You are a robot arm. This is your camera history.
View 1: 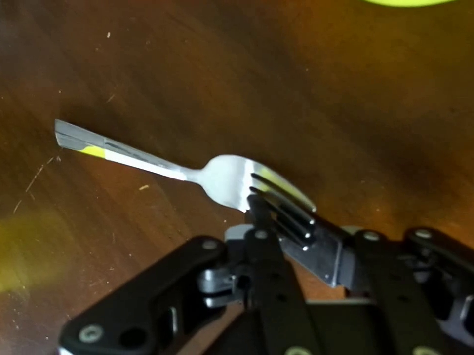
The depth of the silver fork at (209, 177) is 19.0 cm.
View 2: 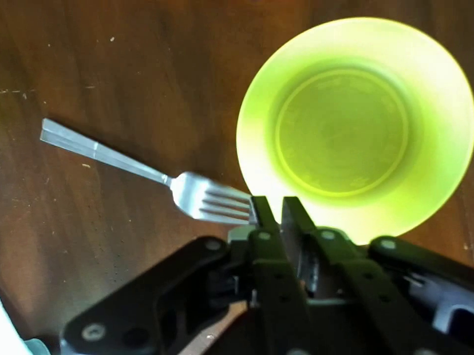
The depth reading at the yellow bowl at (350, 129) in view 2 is 24.3 cm.
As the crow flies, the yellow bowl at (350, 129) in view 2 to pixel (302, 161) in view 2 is 3.7 cm.
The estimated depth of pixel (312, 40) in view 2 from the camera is 20.4 cm.
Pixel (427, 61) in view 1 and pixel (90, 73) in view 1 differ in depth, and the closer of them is pixel (427, 61) in view 1.
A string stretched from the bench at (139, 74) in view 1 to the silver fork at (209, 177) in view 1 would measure 7.9 cm.
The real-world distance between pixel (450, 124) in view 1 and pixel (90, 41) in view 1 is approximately 20.6 cm.
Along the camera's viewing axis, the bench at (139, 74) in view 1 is 21.3 cm out.
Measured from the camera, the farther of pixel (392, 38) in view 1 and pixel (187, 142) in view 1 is pixel (187, 142) in view 1.
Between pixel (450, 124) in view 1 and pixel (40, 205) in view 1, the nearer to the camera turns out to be pixel (450, 124) in view 1.
